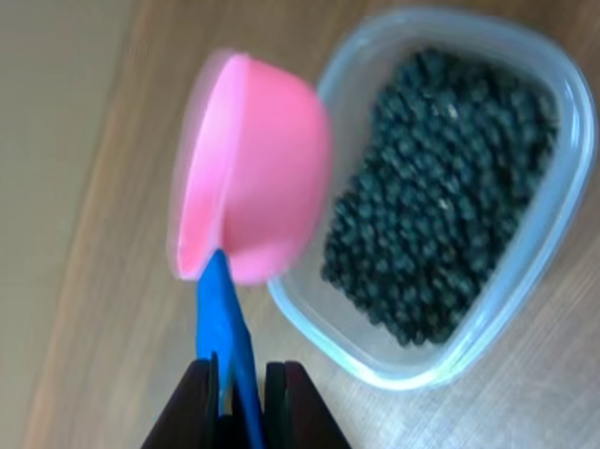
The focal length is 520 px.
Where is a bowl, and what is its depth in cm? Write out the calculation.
Position in the image: (393, 365)
Edge pixels: (390, 387), (482, 16)
Size in pixels = √((482 - 390)² + (387 - 16)²) = 382 px
True size ≈ 15.6 cm
Distance = focal length · true size / size in pixels = 520 · 15.6 / 382 = 21.2 cm
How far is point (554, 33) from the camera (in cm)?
24.2
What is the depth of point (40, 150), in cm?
49.0
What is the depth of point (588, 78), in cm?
23.2
